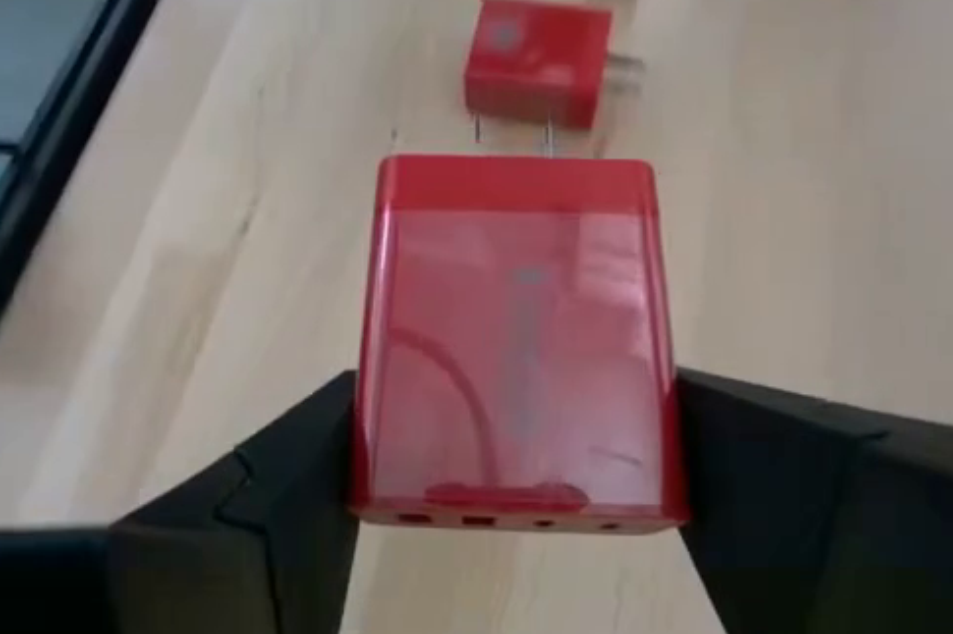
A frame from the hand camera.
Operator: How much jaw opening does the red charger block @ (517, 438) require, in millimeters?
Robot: 43 mm or so.
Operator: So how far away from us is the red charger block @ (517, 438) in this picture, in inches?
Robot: Roughly 3.3 in.
